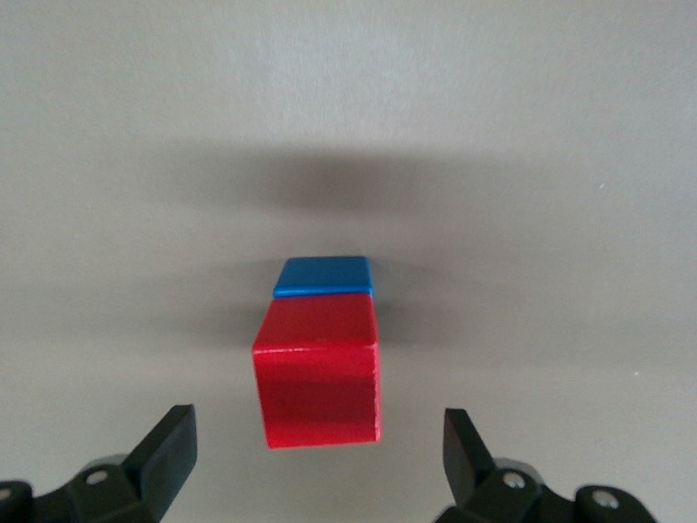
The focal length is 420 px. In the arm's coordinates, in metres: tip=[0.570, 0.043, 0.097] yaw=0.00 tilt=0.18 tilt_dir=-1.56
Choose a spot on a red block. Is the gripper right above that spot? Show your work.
Red block: at (318, 369)
Where the gripper would land: (324, 409)
Error right in the image ≈ -0.001 m
Error up in the image ≈ 0.018 m
Image right, in the arm's axes = (cos(yaw), sin(yaw)) = (cos(0.00), sin(0.00)) = (1.000, 0.000)
Image up, in the arm's axes = (-sin(yaw), cos(yaw)) = (0.000, 1.000)
Move = error right × image right + error up × image up = -0.001 × (1.000, 0.000) + 0.018 × (0.000, 1.000) = (-0.001, 0.018) m
New position = tip + move = (0.570, 0.043) + (-0.001, 0.018) = (0.569, 0.061) m
Distance to move = √((-0.001)² + 0.018²) = 0.018 m
Lined up (within 0.02 m)? 0.018 < 0.02, so yes
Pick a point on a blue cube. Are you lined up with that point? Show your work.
Blue cube: at (322, 277)
Where the gripper would land: (324, 409)
Error right in the image ≈ -0.002 m
Error up in the image ≈ 0.034 m
Image right, in the arm's axes = (cos(yaw), sin(yaw)) = (cos(0.00), sin(0.00)) = (1.000, 0.000)
Image up, in the arm's axes = (-sin(yaw), cos(yaw)) = (0.000, 1.000)
Move = error right × image right + error up × image up = -0.002 × (1.000, 0.000) + 0.034 × (0.000, 1.000) = (-0.002, 0.034) m
New position = tip + move = (0.570, 0.043) + (-0.002, 0.034) = (0.568, 0.077) m
Distance to move = √((-0.002)² + 0.034²) = 0.034 m
Lined up (within 0.02 m)? 0.034 ≥ 0.02, so no
